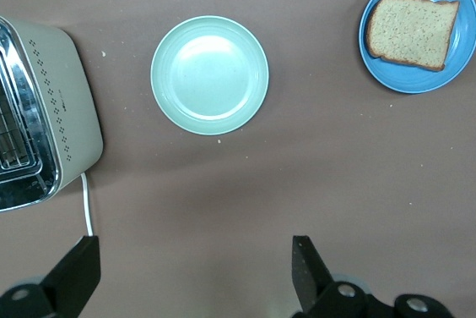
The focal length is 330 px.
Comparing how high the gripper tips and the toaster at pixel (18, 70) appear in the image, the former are lower.
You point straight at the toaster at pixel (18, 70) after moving 231 mm to the left and 100 mm up.
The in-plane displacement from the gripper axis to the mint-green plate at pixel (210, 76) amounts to 3 mm to the left and 99 mm up.
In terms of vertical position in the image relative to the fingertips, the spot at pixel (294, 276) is further down.
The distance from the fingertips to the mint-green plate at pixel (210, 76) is 426 mm.
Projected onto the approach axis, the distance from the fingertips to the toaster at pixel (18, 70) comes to 238 mm.
